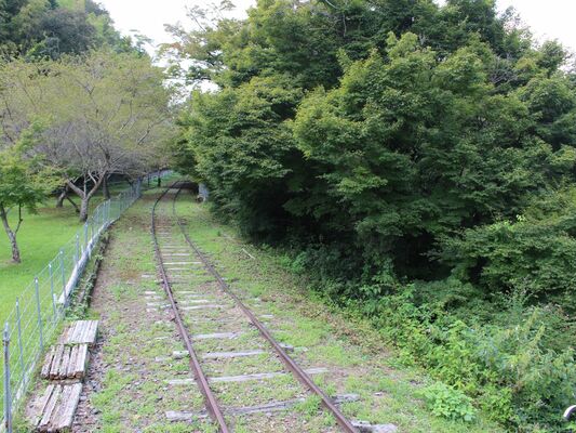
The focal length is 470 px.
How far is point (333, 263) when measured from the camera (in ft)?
46.6

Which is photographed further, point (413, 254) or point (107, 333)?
point (413, 254)

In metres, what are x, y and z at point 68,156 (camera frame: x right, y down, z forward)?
(-11.75, -3.21, 25.11)

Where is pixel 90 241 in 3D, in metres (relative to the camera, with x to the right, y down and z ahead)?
(-6.90, 0.89, 16.35)

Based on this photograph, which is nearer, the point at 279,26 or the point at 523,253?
the point at 523,253

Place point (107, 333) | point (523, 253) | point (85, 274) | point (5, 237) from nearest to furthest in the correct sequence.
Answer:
1. point (107, 333)
2. point (523, 253)
3. point (85, 274)
4. point (5, 237)

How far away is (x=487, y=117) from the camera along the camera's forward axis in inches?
519

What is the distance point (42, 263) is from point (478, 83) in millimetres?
15102

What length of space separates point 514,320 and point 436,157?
4.52 m

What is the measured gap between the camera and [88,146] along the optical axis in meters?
25.3

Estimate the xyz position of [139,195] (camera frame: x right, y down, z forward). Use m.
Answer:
(-14.02, -2.00, 44.39)

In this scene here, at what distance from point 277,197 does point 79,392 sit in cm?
1251

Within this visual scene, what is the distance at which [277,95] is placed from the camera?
1398 cm

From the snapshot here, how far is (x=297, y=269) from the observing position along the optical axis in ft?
49.6

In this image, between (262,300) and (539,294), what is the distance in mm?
6341

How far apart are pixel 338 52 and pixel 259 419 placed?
10.5 m

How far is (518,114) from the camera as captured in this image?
13211 millimetres

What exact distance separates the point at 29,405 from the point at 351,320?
6591 mm

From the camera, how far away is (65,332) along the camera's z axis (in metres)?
8.54

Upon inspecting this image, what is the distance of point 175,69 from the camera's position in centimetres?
3106

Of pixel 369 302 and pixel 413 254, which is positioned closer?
pixel 369 302

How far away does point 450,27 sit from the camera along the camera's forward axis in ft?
46.9

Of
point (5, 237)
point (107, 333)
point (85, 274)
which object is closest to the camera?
point (107, 333)
